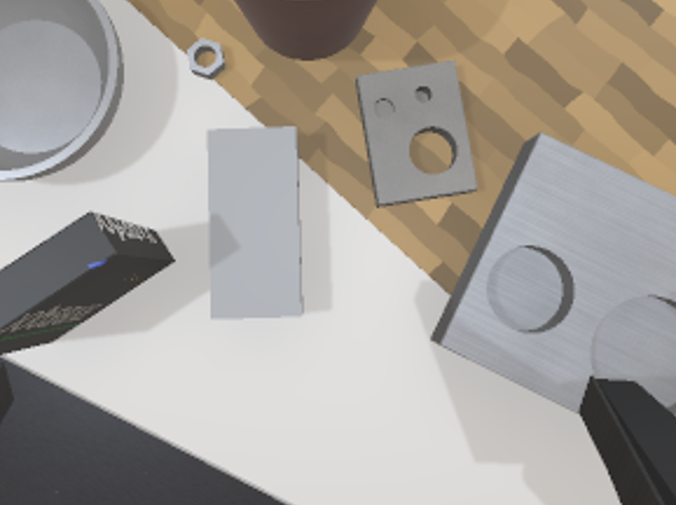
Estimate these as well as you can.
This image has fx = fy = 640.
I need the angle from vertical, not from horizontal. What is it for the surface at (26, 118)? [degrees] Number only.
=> 90
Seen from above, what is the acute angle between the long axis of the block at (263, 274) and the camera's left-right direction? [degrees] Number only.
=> 88
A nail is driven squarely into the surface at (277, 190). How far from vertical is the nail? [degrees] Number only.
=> 0
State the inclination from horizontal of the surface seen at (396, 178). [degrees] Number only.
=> 0
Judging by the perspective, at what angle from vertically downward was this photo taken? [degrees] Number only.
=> 3
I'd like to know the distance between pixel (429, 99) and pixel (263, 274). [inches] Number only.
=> 5
